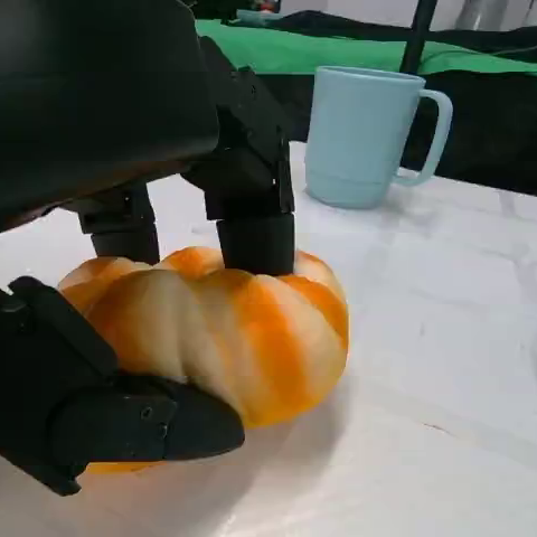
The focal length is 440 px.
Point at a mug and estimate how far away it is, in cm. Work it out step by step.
Location: (363, 106)
Edges: (310, 132), (444, 149)
Span in the image = √((444 - 310)² + (149 - 132)²) = 135 px
Actual span ≈ 9.4 cm
Distance = focal length × actual span / span in the image = 440 × 9.4 / 135 = 30.6 cm
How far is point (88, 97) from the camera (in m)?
0.07
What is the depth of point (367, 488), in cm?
13.5
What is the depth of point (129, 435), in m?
0.09
